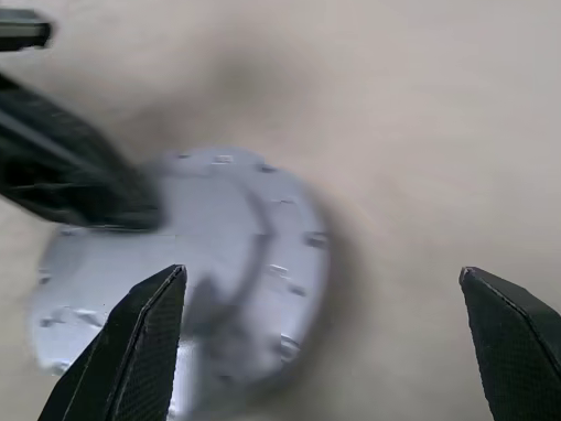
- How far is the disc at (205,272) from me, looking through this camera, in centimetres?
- 11.8 centimetres
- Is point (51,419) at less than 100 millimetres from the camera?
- yes
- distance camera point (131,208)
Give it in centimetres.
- 12.0 centimetres
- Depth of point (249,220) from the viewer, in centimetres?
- 12.6 centimetres
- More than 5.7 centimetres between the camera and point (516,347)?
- yes
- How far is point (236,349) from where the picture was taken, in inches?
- 4.3 inches
